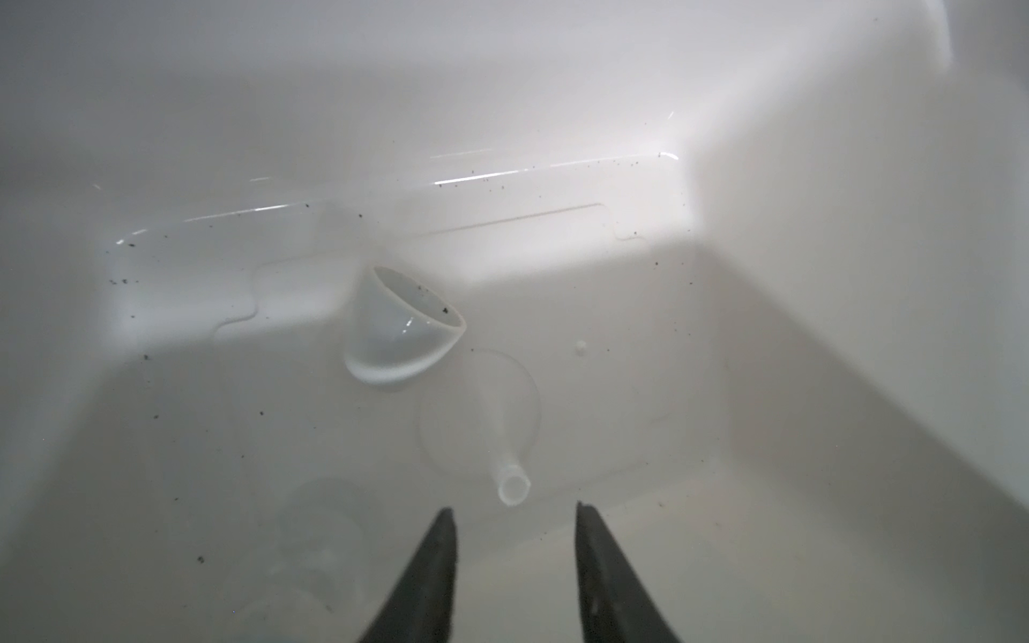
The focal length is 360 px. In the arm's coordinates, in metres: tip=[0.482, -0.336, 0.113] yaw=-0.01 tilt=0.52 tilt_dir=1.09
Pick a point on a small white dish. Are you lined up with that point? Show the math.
Small white dish: pixel (402, 327)
Where the gripper would land: (466, 428)
Offset right in the picture ~ -0.028 m
Offset up in the picture ~ 0.049 m
Picture right, in the arm's axes = (cos(yaw), sin(yaw)) = (cos(-0.01), sin(-0.01)) = (1.000, -0.010)
Picture up, in the arm's axes = (-sin(yaw), cos(yaw)) = (0.010, 1.000)
Move = offset right * picture right + offset up * picture up = -0.028 * (1.000, -0.010) + 0.049 * (0.010, 1.000) = (-0.028, 0.049) m
Target = tip + move = (0.482, -0.336) + (-0.028, 0.049) = (0.454, -0.287) m
Distance to move = sqrt((-0.028)**2 + 0.049**2) = 0.056 m
Lined up (within 0.02 m)? 0.056 >= 0.02, so no
